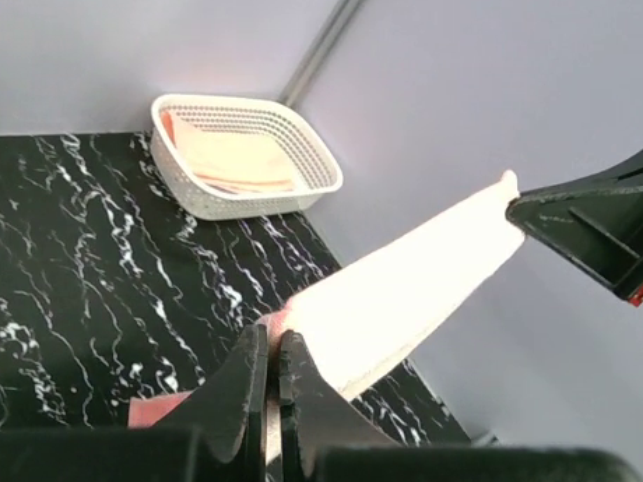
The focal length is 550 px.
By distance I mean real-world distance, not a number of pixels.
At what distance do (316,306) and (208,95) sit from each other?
0.87 meters

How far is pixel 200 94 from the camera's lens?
3.186 feet

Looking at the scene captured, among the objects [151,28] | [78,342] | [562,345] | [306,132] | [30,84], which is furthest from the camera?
[306,132]

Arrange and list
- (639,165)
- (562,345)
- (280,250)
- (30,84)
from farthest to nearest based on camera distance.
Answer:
(280,250)
(562,345)
(30,84)
(639,165)

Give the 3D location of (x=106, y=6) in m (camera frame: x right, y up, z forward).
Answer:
(-0.286, 0.312, 0.718)

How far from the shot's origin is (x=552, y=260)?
2.755ft

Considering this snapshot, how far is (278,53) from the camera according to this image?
100.9 centimetres

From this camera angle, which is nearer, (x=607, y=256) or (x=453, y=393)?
(x=607, y=256)

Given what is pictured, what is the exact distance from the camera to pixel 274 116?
3.621ft

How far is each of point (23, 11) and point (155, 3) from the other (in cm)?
17.9

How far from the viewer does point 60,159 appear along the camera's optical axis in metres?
0.81

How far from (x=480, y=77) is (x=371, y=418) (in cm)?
55.4

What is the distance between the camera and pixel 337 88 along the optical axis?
105.5 cm

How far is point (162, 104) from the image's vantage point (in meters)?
0.90

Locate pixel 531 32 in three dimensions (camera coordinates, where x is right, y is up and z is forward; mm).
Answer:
(302, 300, 821)

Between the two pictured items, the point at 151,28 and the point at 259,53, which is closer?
the point at 151,28

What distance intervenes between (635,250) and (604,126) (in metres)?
0.52

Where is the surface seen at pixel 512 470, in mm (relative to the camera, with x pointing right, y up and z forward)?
(11, -14, 32)

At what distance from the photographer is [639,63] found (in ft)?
2.44

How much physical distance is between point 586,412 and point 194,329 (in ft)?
1.99

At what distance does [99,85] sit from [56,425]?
0.51 m

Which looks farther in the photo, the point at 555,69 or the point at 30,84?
the point at 555,69

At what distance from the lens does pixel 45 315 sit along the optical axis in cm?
63.7
